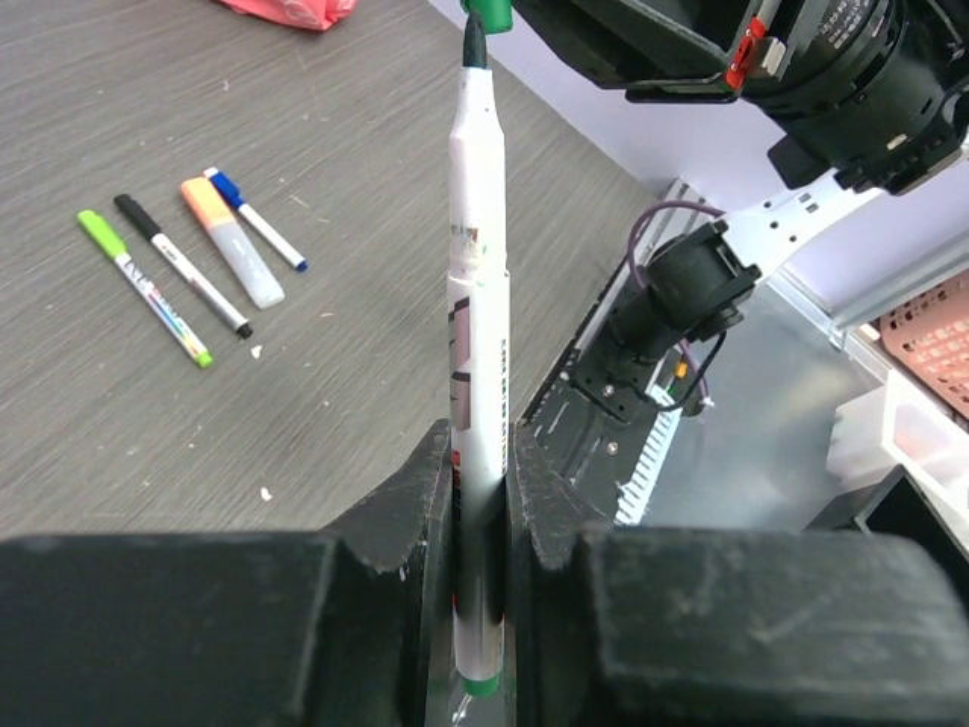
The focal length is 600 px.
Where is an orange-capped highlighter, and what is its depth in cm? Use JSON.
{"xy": [203, 197], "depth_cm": 45.1}
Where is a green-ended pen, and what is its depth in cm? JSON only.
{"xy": [96, 226], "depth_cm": 41.2}
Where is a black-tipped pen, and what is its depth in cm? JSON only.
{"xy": [476, 46], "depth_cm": 7.9}
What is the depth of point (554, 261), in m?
0.62
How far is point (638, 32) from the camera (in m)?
0.17
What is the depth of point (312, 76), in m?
0.58
